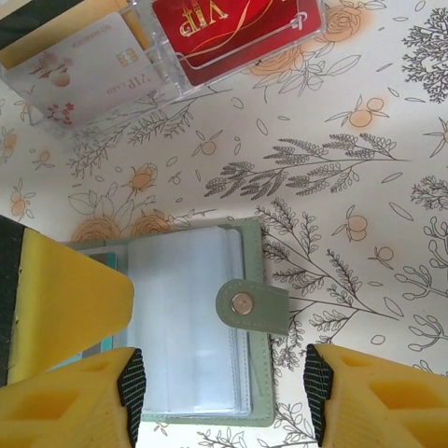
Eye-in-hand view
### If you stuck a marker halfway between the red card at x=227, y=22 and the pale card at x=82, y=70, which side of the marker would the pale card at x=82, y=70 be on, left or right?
Left

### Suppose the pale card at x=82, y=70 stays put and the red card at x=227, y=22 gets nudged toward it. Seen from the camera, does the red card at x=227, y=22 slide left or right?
Left

